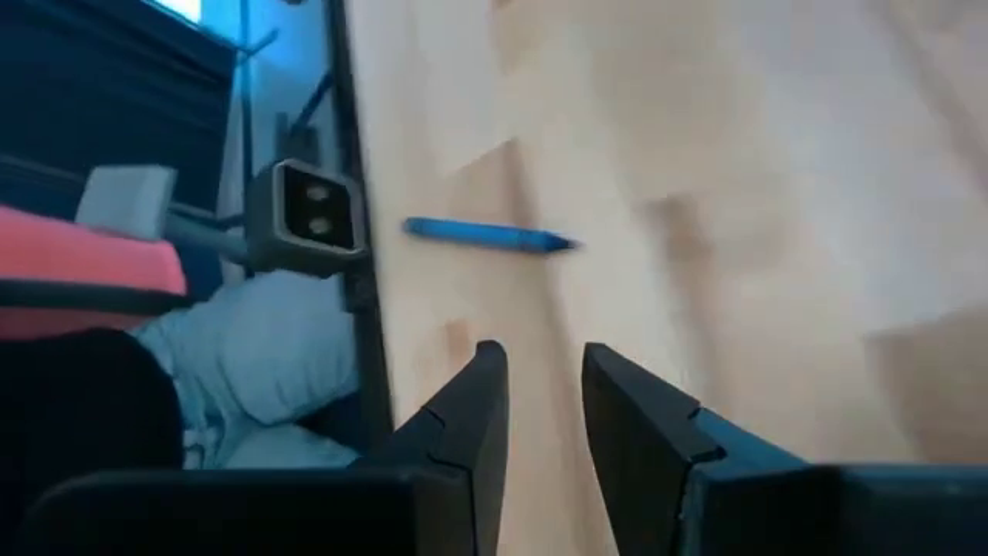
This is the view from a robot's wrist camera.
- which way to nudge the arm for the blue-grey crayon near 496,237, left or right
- left
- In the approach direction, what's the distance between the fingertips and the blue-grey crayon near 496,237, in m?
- 0.113 meters
